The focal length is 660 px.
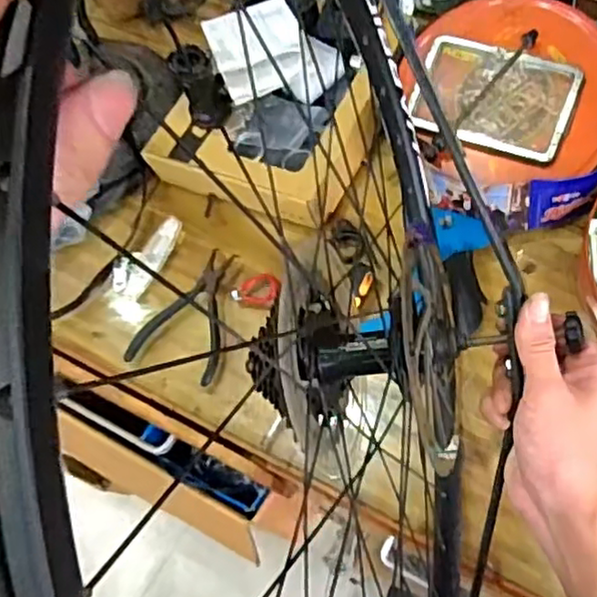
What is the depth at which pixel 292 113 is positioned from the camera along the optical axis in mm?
853

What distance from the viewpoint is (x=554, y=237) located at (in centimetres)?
74.2

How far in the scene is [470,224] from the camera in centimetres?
74.6

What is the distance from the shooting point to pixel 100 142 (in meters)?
0.200

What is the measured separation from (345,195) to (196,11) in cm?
44.1

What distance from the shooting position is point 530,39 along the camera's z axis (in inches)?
29.39

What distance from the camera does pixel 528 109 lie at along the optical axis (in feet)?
2.411

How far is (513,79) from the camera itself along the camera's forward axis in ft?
2.466

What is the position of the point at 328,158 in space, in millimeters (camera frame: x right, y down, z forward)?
(46, -165, 811)

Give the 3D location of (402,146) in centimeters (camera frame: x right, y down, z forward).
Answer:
(10.5, -14.3, 62.3)

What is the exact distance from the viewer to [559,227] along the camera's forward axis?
2.424 ft

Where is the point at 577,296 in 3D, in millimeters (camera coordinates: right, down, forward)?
(321, -2, 702)

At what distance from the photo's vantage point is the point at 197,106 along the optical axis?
86.2 cm
